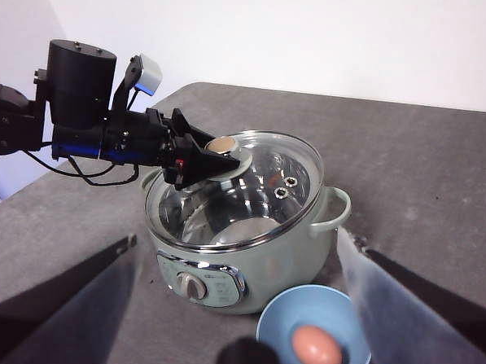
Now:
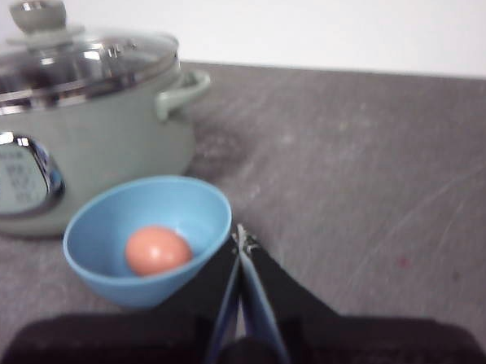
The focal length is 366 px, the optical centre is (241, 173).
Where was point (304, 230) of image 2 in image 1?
hidden
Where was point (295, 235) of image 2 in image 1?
hidden
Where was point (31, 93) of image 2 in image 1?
[232, 240]
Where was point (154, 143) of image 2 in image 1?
[306, 254]
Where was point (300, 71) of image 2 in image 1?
[422, 111]
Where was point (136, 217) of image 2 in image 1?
[295, 311]
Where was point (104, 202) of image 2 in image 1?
[275, 303]
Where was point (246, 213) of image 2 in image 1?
hidden
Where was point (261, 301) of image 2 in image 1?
on the gripper
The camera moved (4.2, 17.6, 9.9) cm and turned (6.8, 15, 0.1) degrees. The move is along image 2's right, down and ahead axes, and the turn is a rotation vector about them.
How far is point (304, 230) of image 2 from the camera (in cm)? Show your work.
In image 1: hidden, so can't triangulate
Depth by eye ≈ 33.5 cm
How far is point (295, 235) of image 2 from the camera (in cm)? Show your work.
In image 1: hidden, so can't triangulate
Depth by eye ≈ 33.0 cm
